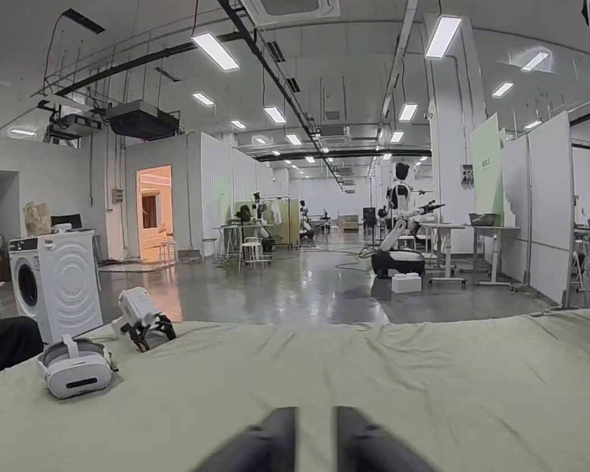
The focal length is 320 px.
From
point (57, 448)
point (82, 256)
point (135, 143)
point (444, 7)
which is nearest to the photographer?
point (57, 448)

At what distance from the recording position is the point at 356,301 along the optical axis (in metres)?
3.237

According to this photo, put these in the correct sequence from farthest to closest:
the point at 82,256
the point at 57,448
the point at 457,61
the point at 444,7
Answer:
the point at 457,61 > the point at 444,7 > the point at 82,256 > the point at 57,448

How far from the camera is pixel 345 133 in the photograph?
746.3 centimetres

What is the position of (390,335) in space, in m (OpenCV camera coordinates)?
(0.287, 0.297, 0.904)

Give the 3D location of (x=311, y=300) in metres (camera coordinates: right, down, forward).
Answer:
(0.181, 0.693, 3.412)

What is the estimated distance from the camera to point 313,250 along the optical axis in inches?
269.23

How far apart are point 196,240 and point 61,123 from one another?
417.9cm

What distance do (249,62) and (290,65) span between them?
1.105 meters

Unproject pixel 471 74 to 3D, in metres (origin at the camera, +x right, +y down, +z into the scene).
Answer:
(3.360, -3.268, 5.189)

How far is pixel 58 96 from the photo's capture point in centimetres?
484.3

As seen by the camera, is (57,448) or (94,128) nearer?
(57,448)

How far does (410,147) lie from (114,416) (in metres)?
7.591

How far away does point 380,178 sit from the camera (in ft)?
22.710

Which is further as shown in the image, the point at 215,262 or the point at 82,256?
the point at 215,262

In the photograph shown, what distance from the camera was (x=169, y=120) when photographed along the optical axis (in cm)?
672.3

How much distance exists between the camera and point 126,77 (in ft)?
19.700

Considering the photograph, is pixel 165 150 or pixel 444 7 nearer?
pixel 444 7

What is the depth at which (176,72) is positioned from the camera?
636.3 cm

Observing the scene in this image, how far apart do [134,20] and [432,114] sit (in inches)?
228.45

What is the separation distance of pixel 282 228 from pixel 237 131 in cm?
286.1

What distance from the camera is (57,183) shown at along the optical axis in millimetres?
5921

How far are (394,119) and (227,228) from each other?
14.914 ft
